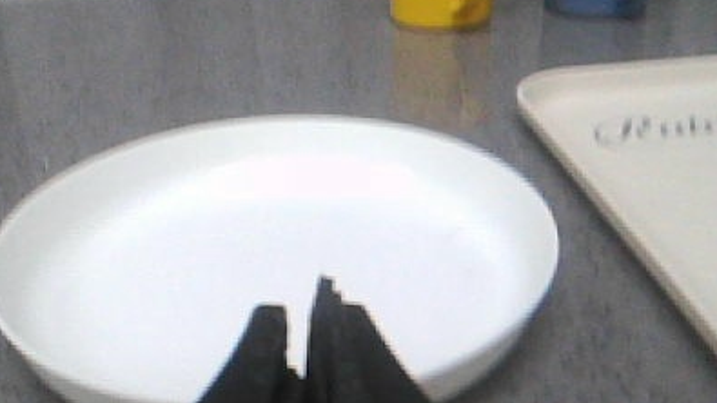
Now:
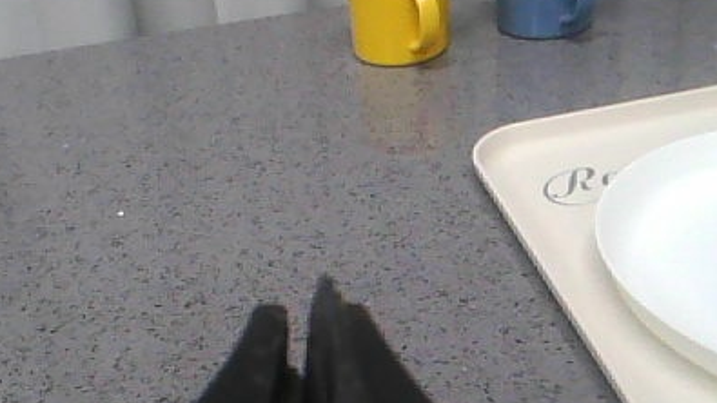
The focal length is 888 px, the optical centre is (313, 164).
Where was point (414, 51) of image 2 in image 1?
[455, 13]
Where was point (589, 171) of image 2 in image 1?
[644, 118]
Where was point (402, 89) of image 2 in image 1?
[438, 49]
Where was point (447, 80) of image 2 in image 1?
[488, 44]
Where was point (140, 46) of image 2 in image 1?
[166, 2]
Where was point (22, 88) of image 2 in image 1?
[39, 27]
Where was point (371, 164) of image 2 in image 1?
[403, 105]
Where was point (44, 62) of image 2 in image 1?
[64, 9]
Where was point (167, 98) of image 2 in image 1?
[189, 43]
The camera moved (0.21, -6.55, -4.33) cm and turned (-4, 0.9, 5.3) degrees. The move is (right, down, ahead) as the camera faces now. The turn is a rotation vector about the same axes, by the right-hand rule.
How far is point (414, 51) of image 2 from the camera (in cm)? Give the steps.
Match in image 1: (455, 13)
Lens distortion: small
Without the rotation = (455, 13) rotated by (4, -0.9, -5.3) degrees = (425, -63)
Disparity in y = -63 - 51 = -114 px
Pixels from centre = -63 - 164 = -227 px
Depth = (focal length * move down - pixels from centre * move ahead) / disparity = (888 * (-6.55) - (-227) * (-4.33)) / (-114) = (-5816.4 - 982.91) / (-114) = -6799.31 / (-114) = 59.6 cm
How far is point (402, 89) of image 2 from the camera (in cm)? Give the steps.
Match in image 1: (438, 49)
Lens distortion: small
Without the rotation = (438, 49) rotated by (4, -0.9, -5.3) degrees = (411, -25)
Disparity in y = -25 - 89 = -114 px
Pixels from centre = -25 - 164 = -189 px
Depth = (focal length * move down - pixels from centre * move ahead) / disparity = (888 * (-6.55) - (-189) * (-4.33)) / (-114) = (-5816.4 - 818.37) / (-114) = -6634.77 / (-114) = 58.2 cm
